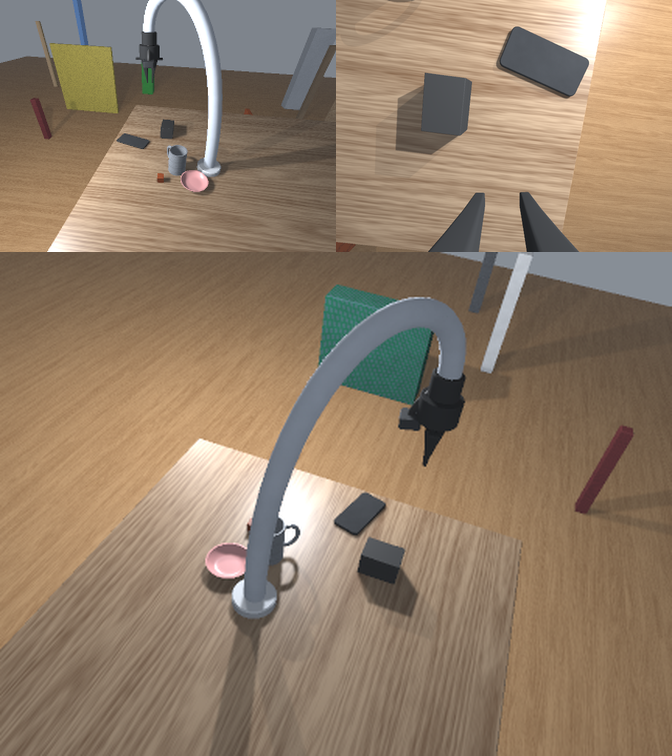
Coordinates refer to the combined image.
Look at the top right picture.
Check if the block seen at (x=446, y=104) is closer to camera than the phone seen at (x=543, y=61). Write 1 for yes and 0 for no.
1
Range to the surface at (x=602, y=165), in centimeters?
106.7 cm
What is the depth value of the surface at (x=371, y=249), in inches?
44.5 in
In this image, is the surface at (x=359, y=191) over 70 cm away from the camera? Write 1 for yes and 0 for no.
0
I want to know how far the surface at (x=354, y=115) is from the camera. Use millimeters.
326 mm
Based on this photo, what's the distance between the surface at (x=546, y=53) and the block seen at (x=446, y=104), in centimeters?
18.4 cm
